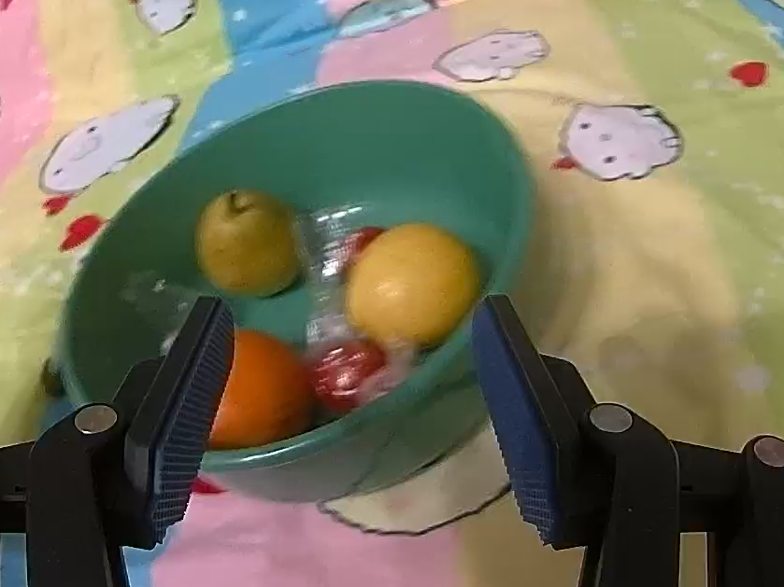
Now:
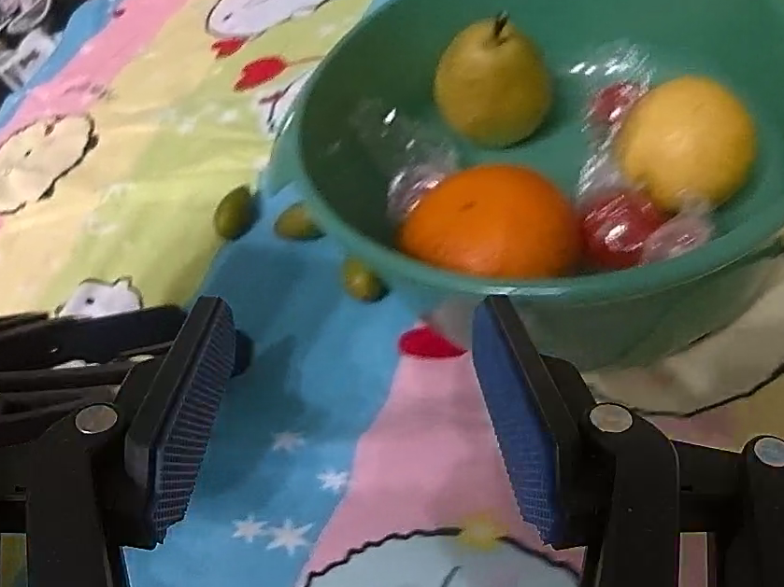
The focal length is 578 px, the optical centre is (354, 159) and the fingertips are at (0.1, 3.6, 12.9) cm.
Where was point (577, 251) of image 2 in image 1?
[305, 400]
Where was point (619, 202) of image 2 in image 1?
[337, 353]
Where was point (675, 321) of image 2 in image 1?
[397, 453]
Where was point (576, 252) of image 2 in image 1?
[303, 401]
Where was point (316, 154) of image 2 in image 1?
[85, 333]
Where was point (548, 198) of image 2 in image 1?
[274, 357]
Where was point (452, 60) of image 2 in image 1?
[203, 232]
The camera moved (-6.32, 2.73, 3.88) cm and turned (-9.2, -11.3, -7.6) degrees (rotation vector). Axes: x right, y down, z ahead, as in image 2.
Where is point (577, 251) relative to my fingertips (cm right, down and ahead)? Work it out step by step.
Same point in image 1: (305, 400)
Lens distortion: too large to triangulate
Depth ≈ 18.2 cm
Right of the camera ≈ 7.5 cm
Down from the camera ≈ 3.1 cm
From the fingertips = (right, down, depth) - fingertips = (7.5, 3.1, 18.2) - (0.1, 3.6, 12.9) = (7.4, -0.5, 5.3) cm
Would the fingertips close on that exact spot? no
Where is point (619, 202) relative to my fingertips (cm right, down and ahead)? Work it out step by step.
Same point in image 1: (337, 353)
Lens distortion: too large to triangulate
Depth ≈ 19.0 cm
Right of the camera ≈ 9.4 cm
Down from the camera ≈ 1.5 cm
From the fingertips = (right, down, depth) - fingertips = (9.4, 1.5, 19.0) - (0.1, 3.6, 12.9) = (9.3, -2.1, 6.1) cm
Would the fingertips close on that exact spot? no
